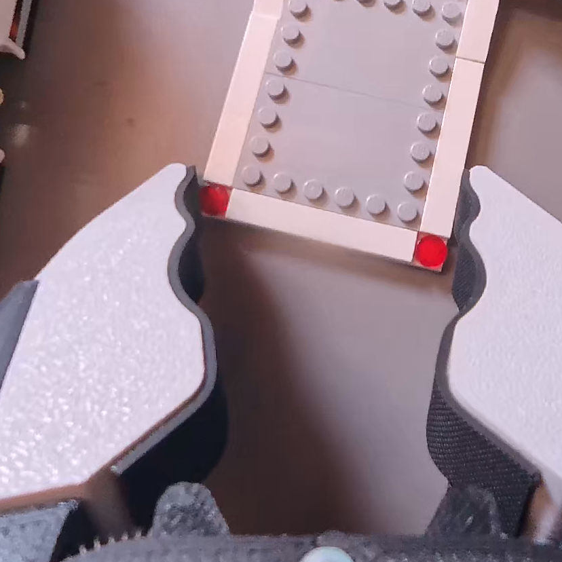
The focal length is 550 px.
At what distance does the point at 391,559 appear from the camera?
0.055m

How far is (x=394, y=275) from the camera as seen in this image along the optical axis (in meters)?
0.140

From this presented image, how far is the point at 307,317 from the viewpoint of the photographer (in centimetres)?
14.2

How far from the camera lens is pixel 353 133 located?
13.8cm

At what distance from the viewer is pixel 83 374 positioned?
0.260 ft

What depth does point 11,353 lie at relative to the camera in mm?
83

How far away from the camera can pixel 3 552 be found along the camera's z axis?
63 mm

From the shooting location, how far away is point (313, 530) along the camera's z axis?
139 mm

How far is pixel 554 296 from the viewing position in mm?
85
